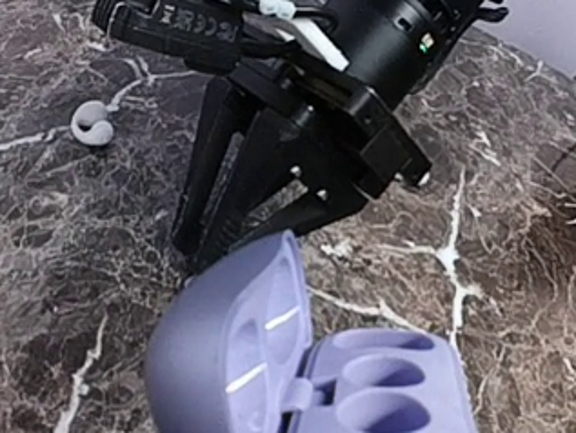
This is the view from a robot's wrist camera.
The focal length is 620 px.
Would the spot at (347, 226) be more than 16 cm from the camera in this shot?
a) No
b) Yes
b
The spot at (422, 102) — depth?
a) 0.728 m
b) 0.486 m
b
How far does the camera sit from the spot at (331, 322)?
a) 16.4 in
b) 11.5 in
b
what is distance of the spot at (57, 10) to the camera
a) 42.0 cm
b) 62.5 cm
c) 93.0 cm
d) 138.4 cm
a
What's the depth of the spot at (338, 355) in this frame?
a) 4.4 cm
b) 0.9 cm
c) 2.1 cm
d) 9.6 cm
d
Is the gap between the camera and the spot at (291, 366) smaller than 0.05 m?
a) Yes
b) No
b
